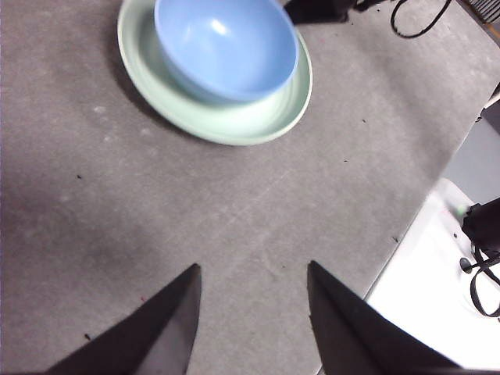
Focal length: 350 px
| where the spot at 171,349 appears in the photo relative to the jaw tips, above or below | below |
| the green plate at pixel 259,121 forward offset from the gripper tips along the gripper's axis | 29 centimeters |
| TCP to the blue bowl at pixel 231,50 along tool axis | 33 centimeters |
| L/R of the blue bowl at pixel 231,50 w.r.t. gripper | left |
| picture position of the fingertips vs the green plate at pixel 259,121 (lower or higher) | lower |
